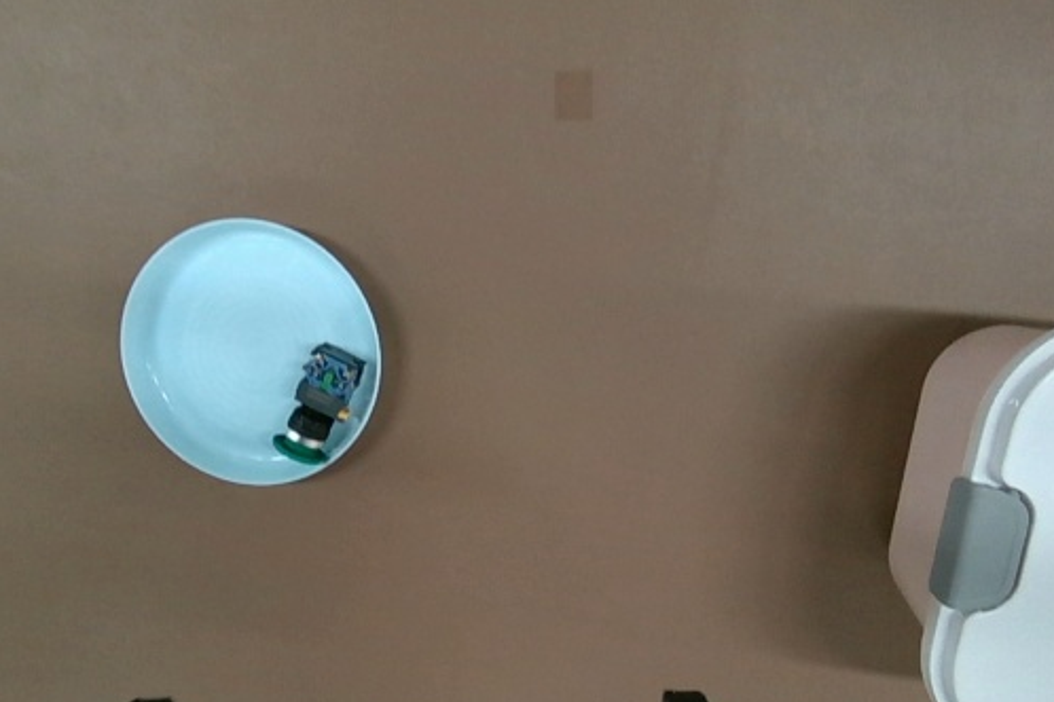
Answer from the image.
[request] Could you tell me the width of the plate?
(a) 18.2 cm (b) 35.8 cm (c) 25.6 cm (d) 13.0 cm
[reply] (a) 18.2 cm
[request] Range to the plate?
(a) 56.8 cm (b) 83.0 cm
[reply] (a) 56.8 cm
